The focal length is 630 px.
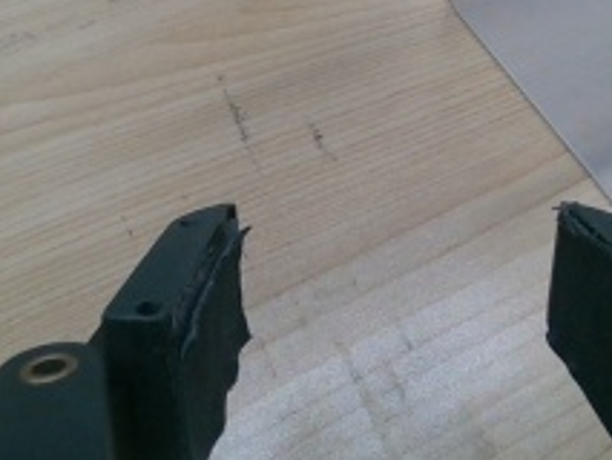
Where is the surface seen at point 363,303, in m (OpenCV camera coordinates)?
(0.016, 0.020, 0.171)

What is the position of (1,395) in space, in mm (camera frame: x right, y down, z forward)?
(-31, 17, 65)

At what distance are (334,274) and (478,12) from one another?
3.96 inches

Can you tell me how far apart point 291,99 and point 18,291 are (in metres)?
0.101

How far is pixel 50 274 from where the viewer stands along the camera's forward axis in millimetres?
185

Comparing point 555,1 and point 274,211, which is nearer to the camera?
point 555,1

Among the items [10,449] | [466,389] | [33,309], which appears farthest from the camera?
[33,309]

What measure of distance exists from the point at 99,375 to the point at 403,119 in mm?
150

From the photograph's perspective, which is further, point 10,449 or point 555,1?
point 555,1

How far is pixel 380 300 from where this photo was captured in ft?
0.563

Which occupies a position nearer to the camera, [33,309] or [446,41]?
[33,309]

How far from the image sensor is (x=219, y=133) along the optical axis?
0.201 m

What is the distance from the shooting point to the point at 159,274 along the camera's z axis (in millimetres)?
80

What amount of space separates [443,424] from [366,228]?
0.190ft

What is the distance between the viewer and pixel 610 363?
8.3cm

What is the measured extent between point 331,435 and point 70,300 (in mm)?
83

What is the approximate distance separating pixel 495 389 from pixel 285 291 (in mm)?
61

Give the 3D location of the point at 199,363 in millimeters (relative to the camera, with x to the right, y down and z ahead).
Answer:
(-13, 17, 79)

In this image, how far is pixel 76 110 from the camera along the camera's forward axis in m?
0.211

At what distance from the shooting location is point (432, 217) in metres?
0.181

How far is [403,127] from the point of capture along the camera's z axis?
0.196 meters

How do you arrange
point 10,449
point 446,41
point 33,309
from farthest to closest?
point 446,41, point 33,309, point 10,449

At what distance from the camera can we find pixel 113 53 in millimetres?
221
